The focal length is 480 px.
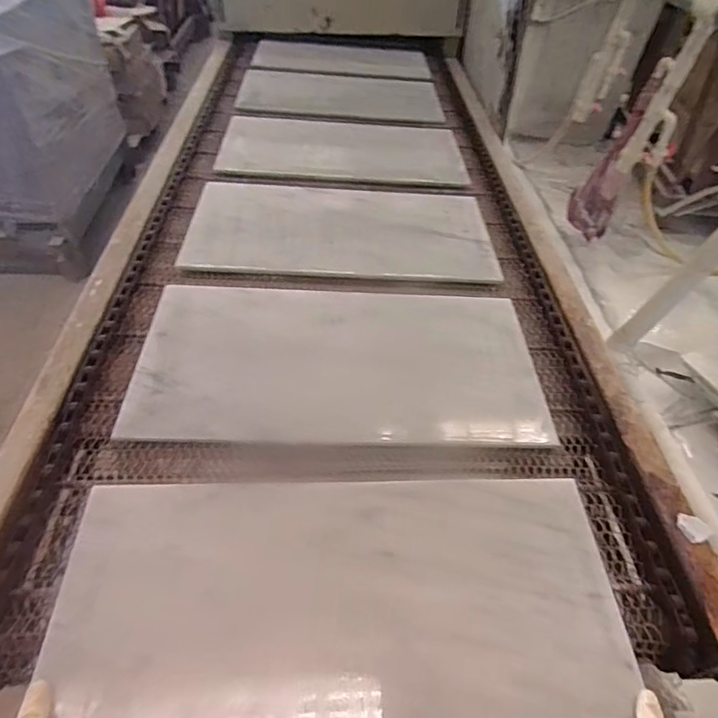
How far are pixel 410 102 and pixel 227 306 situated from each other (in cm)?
96.1

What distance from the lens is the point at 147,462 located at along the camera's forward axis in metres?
0.622

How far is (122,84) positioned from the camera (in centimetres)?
197.6

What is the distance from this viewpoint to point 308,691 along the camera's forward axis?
50.5 cm

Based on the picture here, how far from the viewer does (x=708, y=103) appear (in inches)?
81.10

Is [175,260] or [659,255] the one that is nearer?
[175,260]

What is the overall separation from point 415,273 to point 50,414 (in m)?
0.616

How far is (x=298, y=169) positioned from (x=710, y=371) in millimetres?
1373

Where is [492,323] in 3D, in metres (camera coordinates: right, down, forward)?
(0.223, -0.060, 0.806)

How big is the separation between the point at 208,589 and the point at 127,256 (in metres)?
0.616

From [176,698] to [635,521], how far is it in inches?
22.39

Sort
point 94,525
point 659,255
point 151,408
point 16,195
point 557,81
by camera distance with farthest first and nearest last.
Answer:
point 557,81
point 659,255
point 16,195
point 151,408
point 94,525

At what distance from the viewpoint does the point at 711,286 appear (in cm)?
214.7

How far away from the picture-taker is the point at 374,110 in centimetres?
136.1

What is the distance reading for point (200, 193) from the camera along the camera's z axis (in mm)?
1004

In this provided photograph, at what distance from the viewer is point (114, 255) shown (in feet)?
2.886

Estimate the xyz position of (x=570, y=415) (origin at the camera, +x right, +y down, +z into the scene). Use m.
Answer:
(0.313, 0.084, 0.713)

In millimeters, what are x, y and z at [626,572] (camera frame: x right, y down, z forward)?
(324, 259, 584)

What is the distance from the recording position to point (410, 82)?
1454mm

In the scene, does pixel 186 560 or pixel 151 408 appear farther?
pixel 151 408

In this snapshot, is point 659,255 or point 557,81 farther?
point 557,81

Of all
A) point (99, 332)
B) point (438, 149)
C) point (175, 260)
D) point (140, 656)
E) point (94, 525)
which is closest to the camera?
point (140, 656)

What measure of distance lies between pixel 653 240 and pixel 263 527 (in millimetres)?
2156
